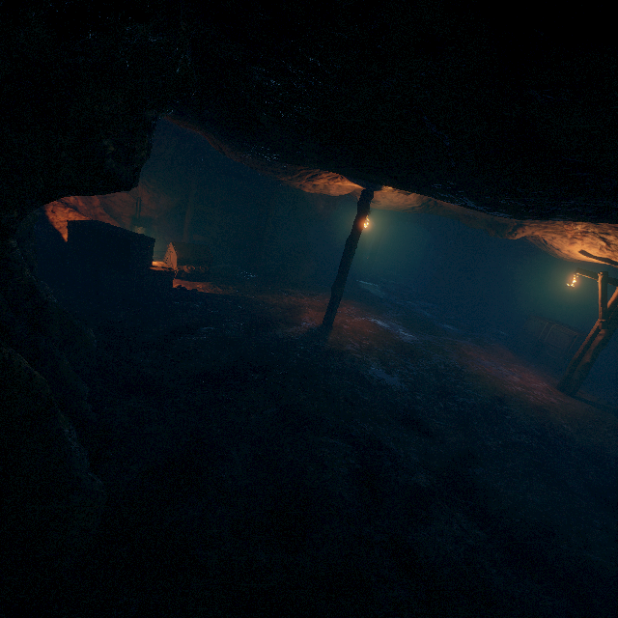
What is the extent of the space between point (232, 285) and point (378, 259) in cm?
1935

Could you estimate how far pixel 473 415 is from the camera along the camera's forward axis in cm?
782

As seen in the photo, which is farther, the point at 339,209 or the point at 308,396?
the point at 339,209

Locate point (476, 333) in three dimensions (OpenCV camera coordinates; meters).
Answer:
(8.54, 1.25, 15.74)

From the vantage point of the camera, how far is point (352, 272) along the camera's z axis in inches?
830

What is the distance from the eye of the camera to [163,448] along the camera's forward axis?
454cm

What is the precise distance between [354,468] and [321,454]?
60 centimetres

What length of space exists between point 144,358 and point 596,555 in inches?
336

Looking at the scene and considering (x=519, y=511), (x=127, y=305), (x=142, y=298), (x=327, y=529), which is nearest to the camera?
(x=327, y=529)

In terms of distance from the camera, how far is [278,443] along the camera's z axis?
5.30 meters

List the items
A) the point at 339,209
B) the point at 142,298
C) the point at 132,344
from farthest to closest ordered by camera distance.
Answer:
the point at 339,209 > the point at 142,298 > the point at 132,344

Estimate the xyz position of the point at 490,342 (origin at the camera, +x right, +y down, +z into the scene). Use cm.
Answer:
(845, 156, 1443)

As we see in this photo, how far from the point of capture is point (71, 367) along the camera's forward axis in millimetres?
5098

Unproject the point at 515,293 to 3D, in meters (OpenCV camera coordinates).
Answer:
(12.50, -0.97, 18.73)

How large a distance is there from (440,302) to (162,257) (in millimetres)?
15909

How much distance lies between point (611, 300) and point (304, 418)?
36.3 feet

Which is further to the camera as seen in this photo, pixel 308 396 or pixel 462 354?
pixel 462 354

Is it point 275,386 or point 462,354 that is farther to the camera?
point 462,354

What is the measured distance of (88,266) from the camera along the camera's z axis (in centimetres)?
905

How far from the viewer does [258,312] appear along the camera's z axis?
10570 millimetres

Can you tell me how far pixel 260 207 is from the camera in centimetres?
1404

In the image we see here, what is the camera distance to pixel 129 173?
384cm

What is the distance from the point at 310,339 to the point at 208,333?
314 cm
